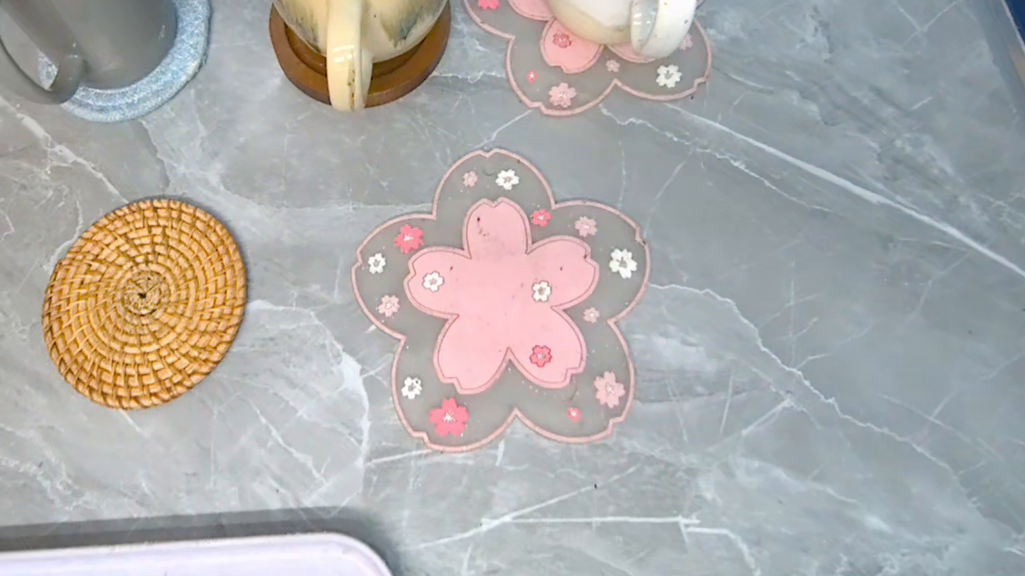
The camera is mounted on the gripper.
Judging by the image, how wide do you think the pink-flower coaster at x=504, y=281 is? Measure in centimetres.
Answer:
14.5 centimetres.
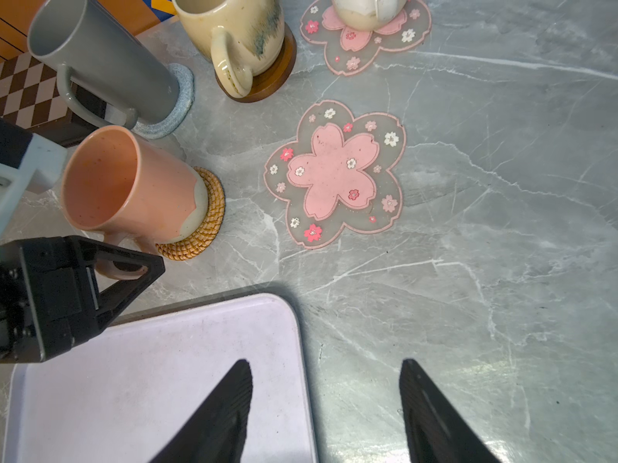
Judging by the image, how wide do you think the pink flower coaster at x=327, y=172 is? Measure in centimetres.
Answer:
14.4 centimetres.
